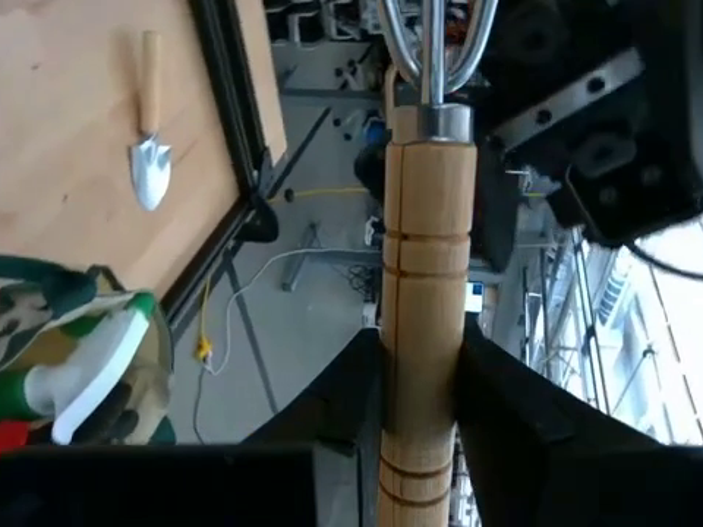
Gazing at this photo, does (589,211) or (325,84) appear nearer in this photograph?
(589,211)

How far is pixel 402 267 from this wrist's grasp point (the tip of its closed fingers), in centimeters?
2.5

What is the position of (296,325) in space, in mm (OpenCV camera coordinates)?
(-409, 469, 3571)

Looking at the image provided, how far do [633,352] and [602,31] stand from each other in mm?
4906

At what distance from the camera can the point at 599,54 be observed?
0.164 m

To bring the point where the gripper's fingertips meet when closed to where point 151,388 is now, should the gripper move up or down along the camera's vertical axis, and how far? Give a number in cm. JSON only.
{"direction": "down", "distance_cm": 6.6}

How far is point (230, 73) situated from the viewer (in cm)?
60.9

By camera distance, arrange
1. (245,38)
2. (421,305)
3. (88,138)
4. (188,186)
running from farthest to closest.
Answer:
(245,38)
(188,186)
(88,138)
(421,305)

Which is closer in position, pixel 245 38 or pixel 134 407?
pixel 134 407

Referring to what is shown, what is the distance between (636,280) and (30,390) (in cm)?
505.4

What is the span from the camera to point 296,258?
3.313 m

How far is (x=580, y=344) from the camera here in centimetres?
484.5

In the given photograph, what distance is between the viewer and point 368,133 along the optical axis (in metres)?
4.654

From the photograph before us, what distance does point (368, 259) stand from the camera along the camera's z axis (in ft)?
10.319

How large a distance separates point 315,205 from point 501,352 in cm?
355.7

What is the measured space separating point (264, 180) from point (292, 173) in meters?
2.460

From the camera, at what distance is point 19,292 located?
247 millimetres

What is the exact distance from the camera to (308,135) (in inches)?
130.66

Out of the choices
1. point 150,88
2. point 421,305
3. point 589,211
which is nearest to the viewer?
point 421,305

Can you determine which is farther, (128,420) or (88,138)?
(88,138)

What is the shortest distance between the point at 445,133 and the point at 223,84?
571mm

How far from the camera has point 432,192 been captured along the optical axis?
0.088 metres

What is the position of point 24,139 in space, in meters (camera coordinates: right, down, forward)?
(-0.247, -0.093, 0.361)

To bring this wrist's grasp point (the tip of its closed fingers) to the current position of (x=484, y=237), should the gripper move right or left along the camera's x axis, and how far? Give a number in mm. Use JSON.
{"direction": "right", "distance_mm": 27}

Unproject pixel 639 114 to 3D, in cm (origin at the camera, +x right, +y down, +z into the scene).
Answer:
(11.0, -5.7, 17.5)

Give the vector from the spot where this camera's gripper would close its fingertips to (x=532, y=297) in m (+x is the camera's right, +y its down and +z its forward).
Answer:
(2.076, 0.378, 5.256)

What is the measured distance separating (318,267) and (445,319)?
3835 millimetres
